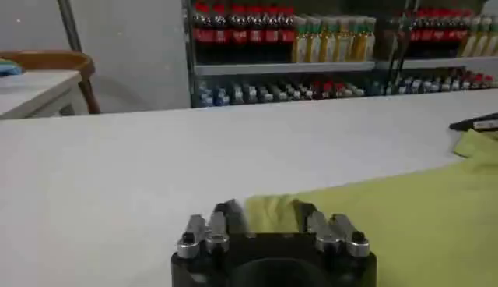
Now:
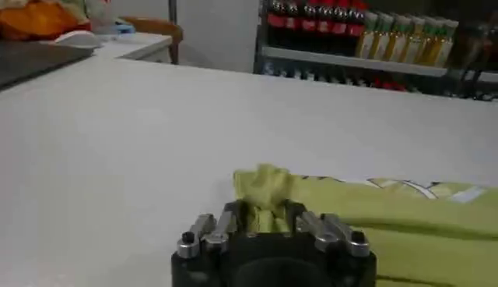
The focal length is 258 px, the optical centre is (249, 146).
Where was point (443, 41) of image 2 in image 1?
[366, 37]
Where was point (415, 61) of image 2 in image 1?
[346, 58]
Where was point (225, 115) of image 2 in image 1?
[206, 191]
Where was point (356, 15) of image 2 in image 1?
[286, 20]
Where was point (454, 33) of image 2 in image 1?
[374, 28]
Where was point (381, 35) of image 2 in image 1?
[313, 38]
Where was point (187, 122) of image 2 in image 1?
[152, 229]
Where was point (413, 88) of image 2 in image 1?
[349, 84]
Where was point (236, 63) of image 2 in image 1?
[164, 87]
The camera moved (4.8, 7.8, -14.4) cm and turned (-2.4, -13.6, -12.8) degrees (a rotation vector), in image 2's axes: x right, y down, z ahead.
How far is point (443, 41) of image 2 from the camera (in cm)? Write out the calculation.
In image 1: (366, 37)
Lens distortion: small
Corrected for the turn = (366, 37) rotated by (2.4, 13.6, 12.8) degrees = (482, 46)
Shift in x = 482 − 443 = 39 px
Pixels from centre = 482 − 249 = 233 px
Depth = (focal length × move right − pixels from centre × move ahead) / shift = (258 × 4.8 − 233 × (-14.4)) / 39 = (1238.4 − (-3355.2)) / 39 = 4593.6 / 39 = 117.8 cm
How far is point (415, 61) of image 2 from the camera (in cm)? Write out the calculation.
In image 1: (346, 58)
Lens distortion: small
Corrected for the turn = (346, 58) rotated by (2.4, 13.6, 12.8) degrees = (449, 67)
Shift in x = 449 − 415 = 34 px
Pixels from centre = 449 − 249 = 200 px
Depth = (focal length × move right − pixels from centre × move ahead) / shift = (258 × 4.8 − 200 × (-14.4)) / 34 = (1238.4 − (-2880)) / 34 = 4118.4 / 34 = 121.1 cm
